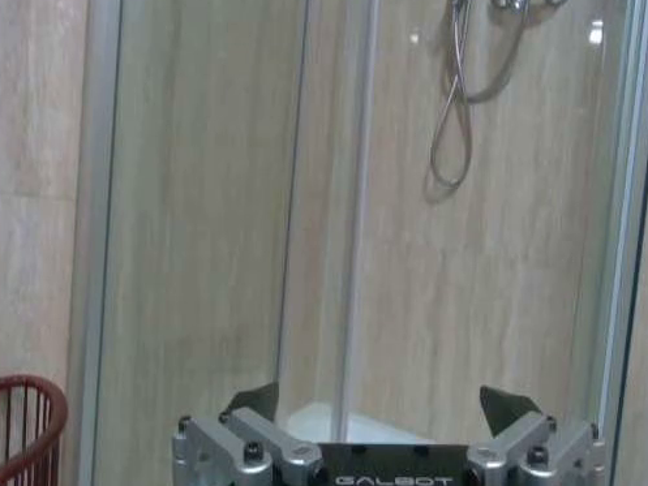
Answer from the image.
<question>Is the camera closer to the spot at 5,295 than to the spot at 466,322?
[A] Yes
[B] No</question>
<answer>A</answer>
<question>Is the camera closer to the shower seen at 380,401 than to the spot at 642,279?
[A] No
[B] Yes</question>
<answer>A</answer>
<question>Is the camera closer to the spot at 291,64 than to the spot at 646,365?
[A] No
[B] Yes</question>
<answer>B</answer>
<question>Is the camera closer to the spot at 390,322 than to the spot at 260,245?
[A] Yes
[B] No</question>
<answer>B</answer>
